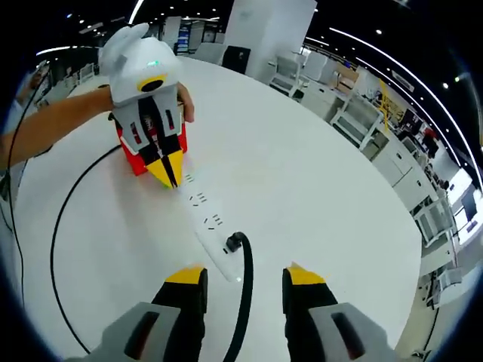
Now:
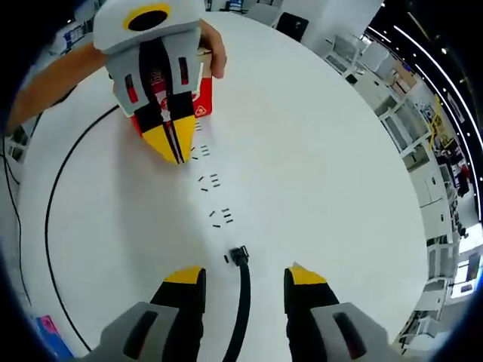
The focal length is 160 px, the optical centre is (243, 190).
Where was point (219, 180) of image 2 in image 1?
[205, 197]
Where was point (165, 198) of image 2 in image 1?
[165, 216]
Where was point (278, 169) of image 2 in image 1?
[248, 181]
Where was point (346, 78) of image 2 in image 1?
[294, 96]
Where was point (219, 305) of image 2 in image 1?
[229, 296]
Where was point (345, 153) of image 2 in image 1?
[300, 159]
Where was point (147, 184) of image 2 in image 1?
[147, 208]
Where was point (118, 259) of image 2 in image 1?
[129, 275]
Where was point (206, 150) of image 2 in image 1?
[190, 178]
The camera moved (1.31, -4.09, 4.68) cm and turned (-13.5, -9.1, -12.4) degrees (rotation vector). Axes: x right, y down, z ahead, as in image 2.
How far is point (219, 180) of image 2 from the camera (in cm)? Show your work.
Match in image 1: (205, 197)
Lens distortion: small
Corrected for the turn = (205, 197) rotated by (13.5, 9.1, 12.4) degrees = (234, 154)
Disparity in y = 154 - 180 = -26 px
Pixels from centre = 154 - 190 = -36 px
Depth = (focal length * move down - pixels from centre * move ahead) / disparity = (160 * (-4.09) - (-36) * 4.68) / (-26) = (-654.4 - (-168.48)) / (-26) = -485.92 / (-26) = 18.7 cm
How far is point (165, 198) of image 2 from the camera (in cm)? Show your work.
Match in image 1: (165, 216)
Lens distortion: too large to triangulate
Depth by eye ~ 16.1 cm
